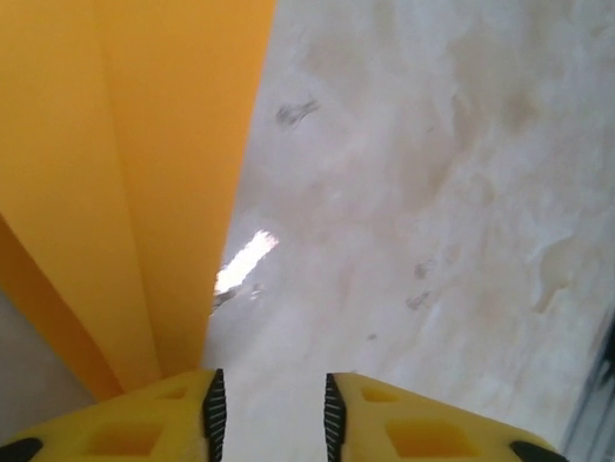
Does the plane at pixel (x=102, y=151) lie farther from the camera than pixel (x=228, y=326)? No.
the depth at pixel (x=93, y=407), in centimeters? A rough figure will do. 7 centimeters.
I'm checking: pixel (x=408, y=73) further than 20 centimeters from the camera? No.
